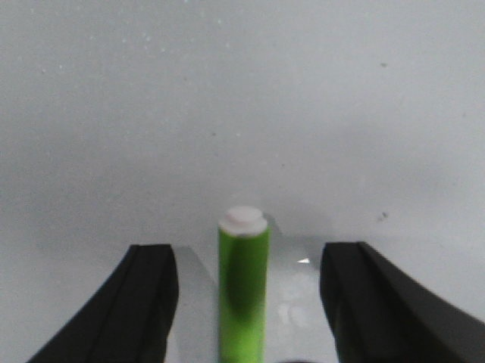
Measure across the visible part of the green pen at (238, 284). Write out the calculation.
Physical size ≈ 1.5 cm
Opposite edges: (219, 284), (265, 284)
Apparent size = 265 − 219 = 46 px
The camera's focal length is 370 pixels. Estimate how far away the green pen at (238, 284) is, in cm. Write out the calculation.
Depth = focal length × physical size / apparent size = 370 × 1.5 / 46 = 12.1 cm
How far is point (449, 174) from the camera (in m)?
0.121
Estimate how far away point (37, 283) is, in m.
0.131
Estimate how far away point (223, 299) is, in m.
0.124
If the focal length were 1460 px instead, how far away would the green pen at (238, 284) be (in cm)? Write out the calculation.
Depth = focal length × physical size / apparent size = 1460 × 1.5 / 46 = 47.6 cm
